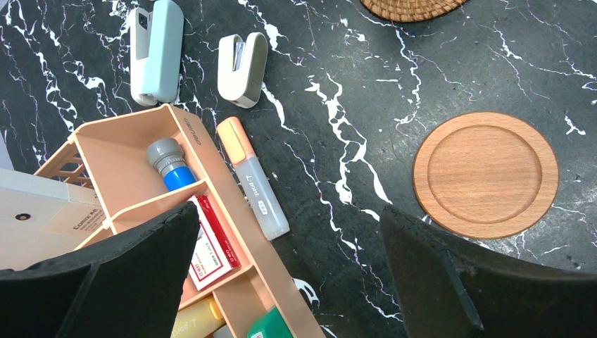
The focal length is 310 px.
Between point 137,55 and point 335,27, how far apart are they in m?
0.201

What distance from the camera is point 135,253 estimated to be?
0.086 meters

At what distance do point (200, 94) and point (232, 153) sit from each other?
0.084 meters

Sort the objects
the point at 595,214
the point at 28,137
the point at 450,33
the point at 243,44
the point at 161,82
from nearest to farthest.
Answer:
the point at 595,214 → the point at 450,33 → the point at 243,44 → the point at 161,82 → the point at 28,137

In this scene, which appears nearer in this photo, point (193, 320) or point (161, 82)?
point (193, 320)

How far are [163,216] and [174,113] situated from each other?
0.565 ft

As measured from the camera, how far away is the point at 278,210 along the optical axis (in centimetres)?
25.9

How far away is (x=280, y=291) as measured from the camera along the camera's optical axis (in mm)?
233

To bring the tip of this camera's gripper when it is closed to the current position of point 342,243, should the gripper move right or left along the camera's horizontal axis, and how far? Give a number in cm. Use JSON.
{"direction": "right", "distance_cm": 4.3}

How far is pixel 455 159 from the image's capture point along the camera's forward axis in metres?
0.218

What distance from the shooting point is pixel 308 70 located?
10.66 inches

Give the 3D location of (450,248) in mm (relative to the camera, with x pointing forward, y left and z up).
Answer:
(91, -47, -23)

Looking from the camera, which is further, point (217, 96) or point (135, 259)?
point (217, 96)

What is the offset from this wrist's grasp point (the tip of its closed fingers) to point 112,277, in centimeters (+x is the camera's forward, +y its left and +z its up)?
(-7.4, 4.3, -0.9)

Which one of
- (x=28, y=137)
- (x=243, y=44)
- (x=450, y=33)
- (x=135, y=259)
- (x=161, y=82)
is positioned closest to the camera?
(x=135, y=259)

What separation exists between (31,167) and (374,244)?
0.444m

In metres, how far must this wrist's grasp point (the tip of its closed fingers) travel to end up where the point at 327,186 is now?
0.112

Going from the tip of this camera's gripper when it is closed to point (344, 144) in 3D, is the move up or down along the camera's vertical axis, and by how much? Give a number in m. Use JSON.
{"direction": "up", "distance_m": 0.040}

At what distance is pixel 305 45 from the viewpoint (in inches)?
10.77

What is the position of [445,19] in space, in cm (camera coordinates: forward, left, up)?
(23.4, -11.8, 11.8)

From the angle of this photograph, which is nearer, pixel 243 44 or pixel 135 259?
pixel 135 259

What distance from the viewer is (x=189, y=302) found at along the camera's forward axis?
0.677ft

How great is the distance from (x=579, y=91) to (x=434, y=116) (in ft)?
0.292

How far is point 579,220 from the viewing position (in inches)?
7.69

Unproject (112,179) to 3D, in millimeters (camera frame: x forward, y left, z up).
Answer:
(243, 145, -6)

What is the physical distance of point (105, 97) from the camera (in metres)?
0.359
